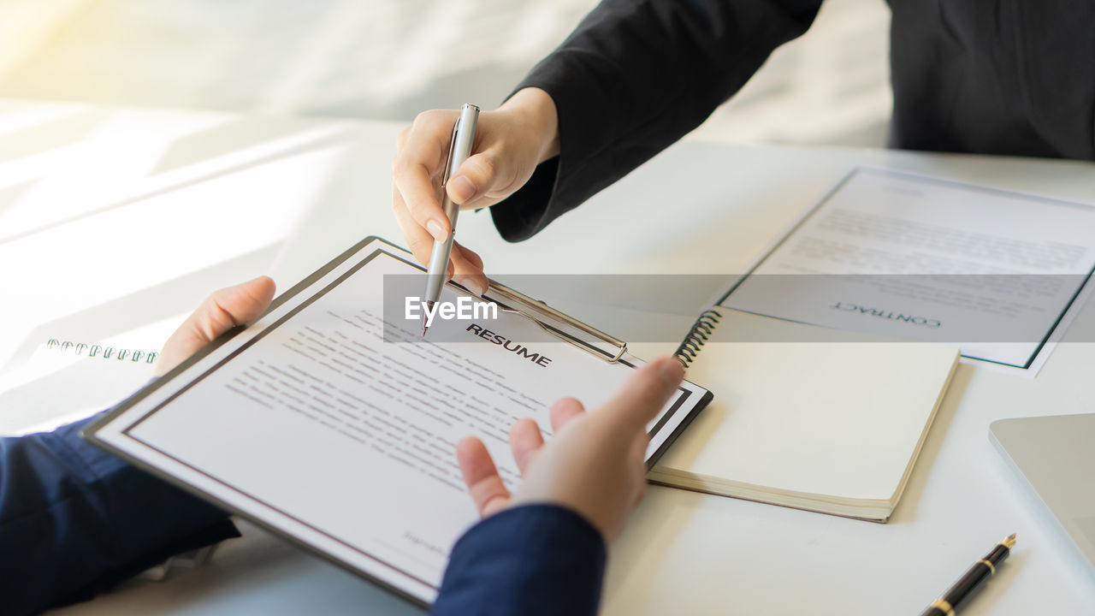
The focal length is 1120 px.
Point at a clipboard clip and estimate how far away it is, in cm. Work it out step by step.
Pixel: (554, 322)
Endpoints: (452, 284), (622, 354)
Apparent size = sqrt((622 - 452)^2 + (354 - 284)^2) = 184 px
Actual size ≈ 11.6 cm
Distance from the camera = focal length * actual size / apparent size = 1120 * 11.6 / 184 = 70.6 cm
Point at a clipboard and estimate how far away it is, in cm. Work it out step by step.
Pixel: (237, 439)
Endpoints: (88, 439), (705, 390)
Apparent size = sqrt((705 - 88)^2 + (439 - 390)^2) = 619 px
Actual size ≈ 32.3 cm
Distance from the camera = focal length * actual size / apparent size = 1120 * 32.3 / 619 = 58.4 cm
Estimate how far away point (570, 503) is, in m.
0.51
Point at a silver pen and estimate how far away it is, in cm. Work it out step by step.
Pixel: (448, 207)
Endpoints: (424, 334), (468, 104)
Apparent size = sqrt((468 - 424)^2 + (334 - 104)^2) = 234 px
Actual size ≈ 15.0 cm
Distance from the camera = focal length * actual size / apparent size = 1120 * 15.0 / 234 = 71.8 cm
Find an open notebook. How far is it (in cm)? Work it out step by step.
Pixel: (805, 414)
Endpoints: (693, 421), (934, 412)
Apparent size = sqrt((934 - 693)^2 + (421 - 412)^2) = 241 px
Actual size ≈ 14.5 cm
Distance from the camera = focal length * actual size / apparent size = 1120 * 14.5 / 241 = 67.4 cm
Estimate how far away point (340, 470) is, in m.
0.58
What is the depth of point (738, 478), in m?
0.63
